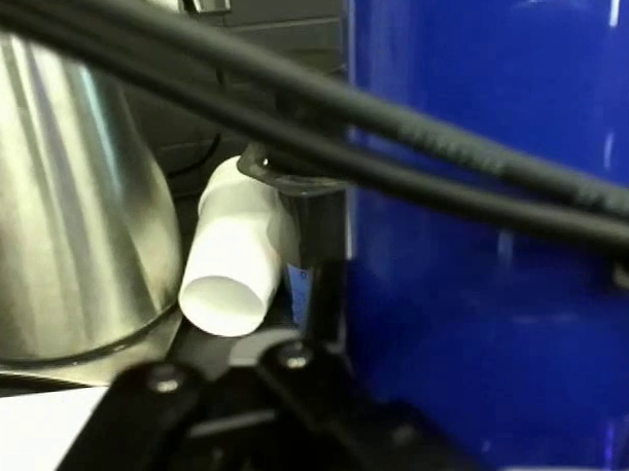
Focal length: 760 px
1. Say the depth of the spot at pixel x=253, y=323. Reply in plain English.
It's roughly 19.4 inches from the lens.
2. Say the depth of the spot at pixel x=33, y=59. Reply in plain English.
It's roughly 15.8 inches from the lens.
3. Say the depth of the spot at pixel x=95, y=298. Reply in plain English.
It's roughly 18.0 inches from the lens.
4. Say the depth of the spot at pixel x=598, y=57. Reply in plain English.
It's roughly 4.1 inches from the lens.
5. Say the depth of the spot at pixel x=45, y=431. Reply in plain English.
It's roughly 14.1 inches from the lens.
6. Say the depth of the spot at pixel x=250, y=316. Reply in plain English.
It's roughly 19.3 inches from the lens.
